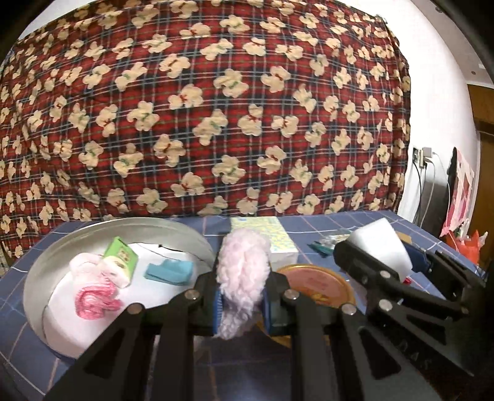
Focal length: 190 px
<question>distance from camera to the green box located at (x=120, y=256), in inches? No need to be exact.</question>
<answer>~9 inches</answer>
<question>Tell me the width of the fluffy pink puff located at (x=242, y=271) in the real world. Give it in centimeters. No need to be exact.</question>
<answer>~2 centimeters</answer>
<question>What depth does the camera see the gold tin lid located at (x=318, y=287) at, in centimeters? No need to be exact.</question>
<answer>~18 centimeters</answer>
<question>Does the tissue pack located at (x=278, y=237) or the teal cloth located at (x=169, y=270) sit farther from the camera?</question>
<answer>the tissue pack</answer>
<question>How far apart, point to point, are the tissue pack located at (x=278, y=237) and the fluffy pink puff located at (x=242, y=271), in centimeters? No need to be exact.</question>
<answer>~20 centimeters</answer>
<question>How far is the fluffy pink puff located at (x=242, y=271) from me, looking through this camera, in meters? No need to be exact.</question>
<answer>~0.09 meters</answer>
